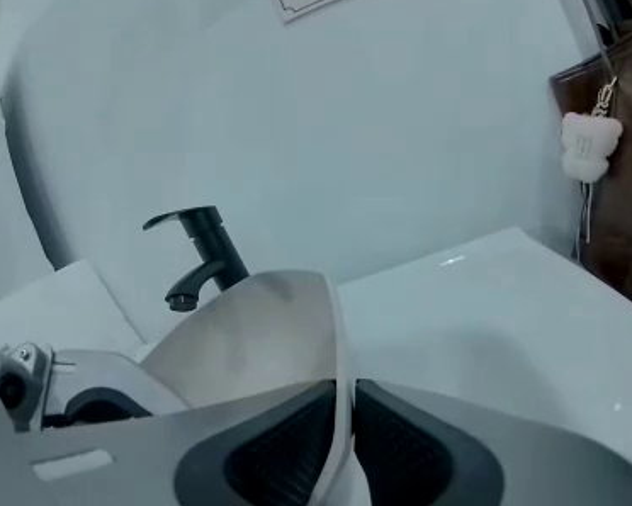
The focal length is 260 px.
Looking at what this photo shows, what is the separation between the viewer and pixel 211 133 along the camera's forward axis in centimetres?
34.6

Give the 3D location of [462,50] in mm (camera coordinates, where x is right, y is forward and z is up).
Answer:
(175, 240, 257)

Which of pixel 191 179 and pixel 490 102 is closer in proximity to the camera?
pixel 490 102

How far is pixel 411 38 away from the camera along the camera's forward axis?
0.251 m

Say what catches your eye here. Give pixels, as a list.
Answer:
- pan (262, 335)

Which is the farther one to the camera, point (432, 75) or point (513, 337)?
point (432, 75)

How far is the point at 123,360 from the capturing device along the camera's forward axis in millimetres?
130

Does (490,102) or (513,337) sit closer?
(513,337)

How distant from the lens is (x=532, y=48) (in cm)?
21.0

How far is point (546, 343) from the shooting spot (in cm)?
13.8

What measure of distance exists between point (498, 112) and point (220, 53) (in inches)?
15.18

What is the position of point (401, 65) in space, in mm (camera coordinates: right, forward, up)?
(100, 266, 234)

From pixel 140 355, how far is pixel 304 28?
631 millimetres

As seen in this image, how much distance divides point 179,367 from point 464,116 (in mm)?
440

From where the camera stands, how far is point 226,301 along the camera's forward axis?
0.271m

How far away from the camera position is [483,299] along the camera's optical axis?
21.1 centimetres

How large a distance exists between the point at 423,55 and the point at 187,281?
1.209 feet

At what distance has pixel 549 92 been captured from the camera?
0.223m
